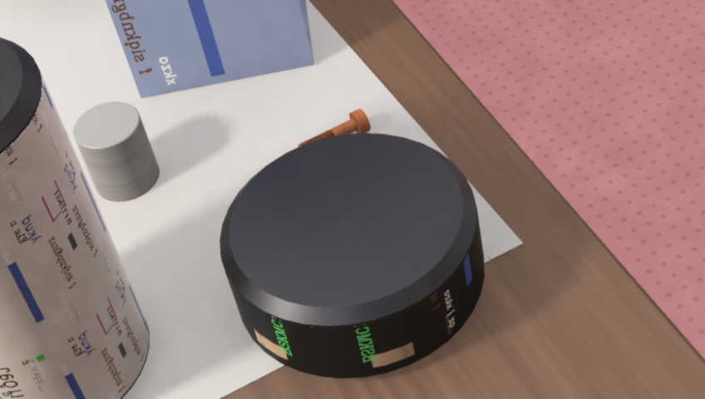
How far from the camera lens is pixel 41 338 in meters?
0.411

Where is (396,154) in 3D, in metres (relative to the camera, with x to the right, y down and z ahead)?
(0.015, -0.015, 0.461)

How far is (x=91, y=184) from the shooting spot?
528 millimetres

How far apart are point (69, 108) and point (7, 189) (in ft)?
0.631

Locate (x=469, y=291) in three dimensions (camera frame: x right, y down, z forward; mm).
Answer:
(38, 29, 441)

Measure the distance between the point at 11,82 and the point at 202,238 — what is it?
133mm

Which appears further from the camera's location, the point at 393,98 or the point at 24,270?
the point at 393,98

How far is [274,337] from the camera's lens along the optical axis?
43.7 cm

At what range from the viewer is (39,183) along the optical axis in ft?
1.257

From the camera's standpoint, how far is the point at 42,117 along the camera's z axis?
381 mm

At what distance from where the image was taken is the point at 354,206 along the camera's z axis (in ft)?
1.468

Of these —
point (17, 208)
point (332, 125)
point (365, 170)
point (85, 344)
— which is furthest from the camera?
point (332, 125)

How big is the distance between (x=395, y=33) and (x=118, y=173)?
0.131 meters

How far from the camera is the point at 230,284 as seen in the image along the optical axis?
0.443m

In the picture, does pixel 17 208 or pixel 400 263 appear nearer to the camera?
pixel 17 208

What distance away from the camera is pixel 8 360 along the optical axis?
1.354 feet

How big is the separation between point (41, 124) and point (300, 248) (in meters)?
0.097
